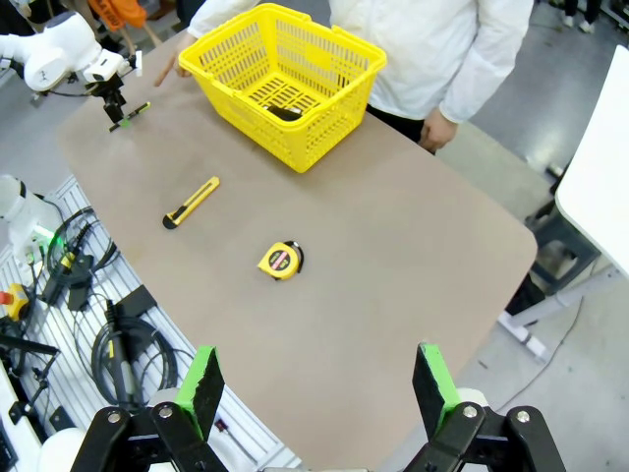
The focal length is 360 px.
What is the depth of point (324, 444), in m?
0.508
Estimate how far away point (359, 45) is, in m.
0.590
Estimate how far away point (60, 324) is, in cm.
75.6
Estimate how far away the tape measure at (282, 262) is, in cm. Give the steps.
Physical span: about 7.4 cm
Opposite edges: (272, 276), (296, 243)
Span in pixels = sqrt((296 - 272)^2 + (276 - 243)^2) = 41 px
Depth = focal length * physical span / span in pixels = 360 * 7.4 / 41 = 65.0 cm
